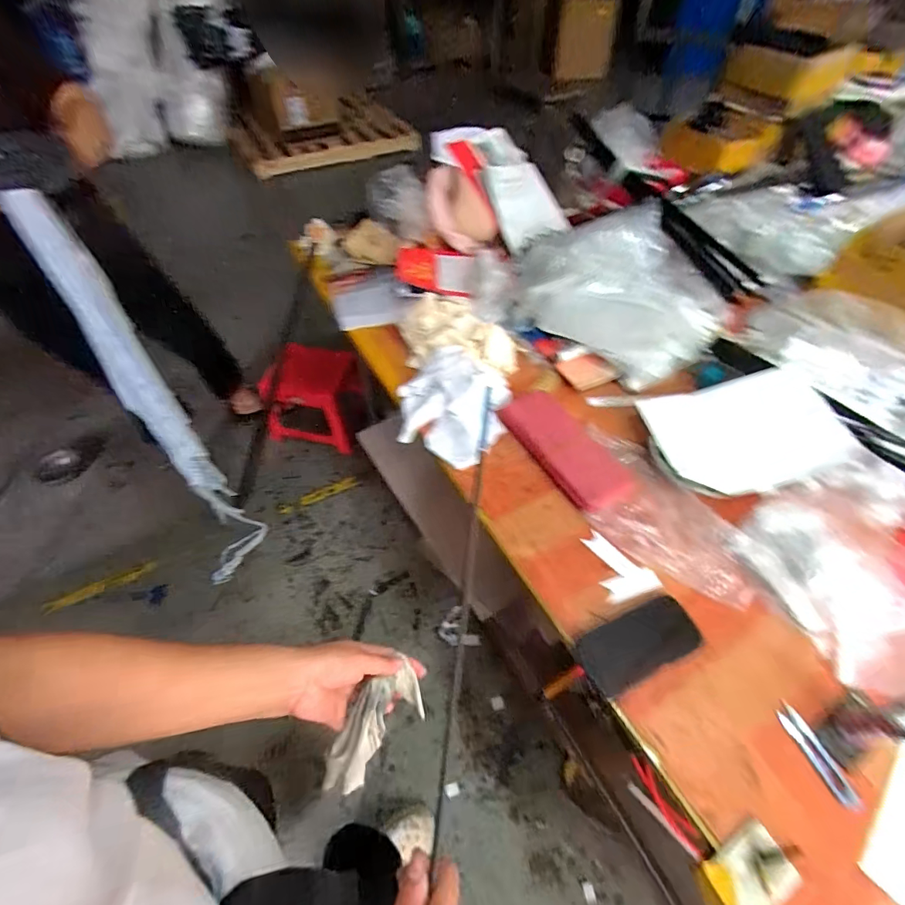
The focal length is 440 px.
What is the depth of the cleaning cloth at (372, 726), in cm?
45.1
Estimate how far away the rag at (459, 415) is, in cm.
84.2
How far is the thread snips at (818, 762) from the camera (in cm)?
52.6
